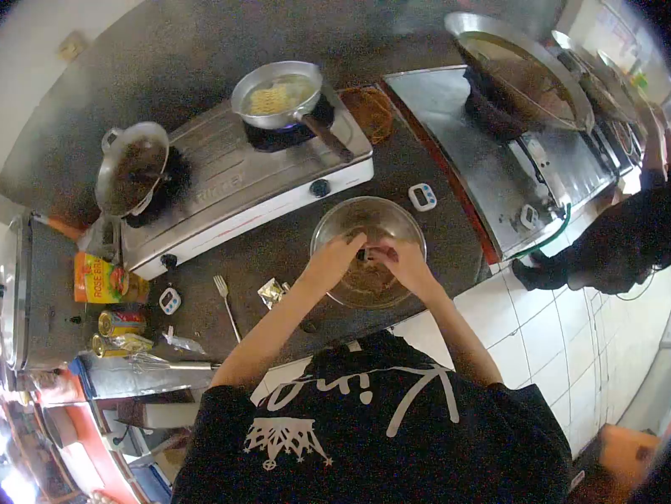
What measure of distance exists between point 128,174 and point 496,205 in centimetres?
99.4

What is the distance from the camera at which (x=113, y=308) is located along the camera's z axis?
19.46 inches

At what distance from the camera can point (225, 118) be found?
576 mm

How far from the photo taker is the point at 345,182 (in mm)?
571

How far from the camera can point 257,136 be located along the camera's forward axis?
563mm

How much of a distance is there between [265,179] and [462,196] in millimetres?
500

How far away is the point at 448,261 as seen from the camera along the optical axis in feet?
1.92

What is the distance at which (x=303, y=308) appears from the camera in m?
0.41

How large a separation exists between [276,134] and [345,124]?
0.17 meters

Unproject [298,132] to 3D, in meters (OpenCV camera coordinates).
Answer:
(-0.083, -0.283, 0.557)

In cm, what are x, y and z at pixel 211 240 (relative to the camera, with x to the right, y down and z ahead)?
(-29.4, -2.8, 56.4)

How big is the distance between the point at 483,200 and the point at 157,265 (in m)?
0.89

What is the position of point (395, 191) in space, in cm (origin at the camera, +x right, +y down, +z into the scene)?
(14.9, -15.0, 61.4)

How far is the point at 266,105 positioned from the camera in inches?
19.79

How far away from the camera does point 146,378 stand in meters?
0.57

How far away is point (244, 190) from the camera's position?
21.79 inches

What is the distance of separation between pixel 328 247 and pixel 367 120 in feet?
1.40

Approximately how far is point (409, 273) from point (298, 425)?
0.31 metres
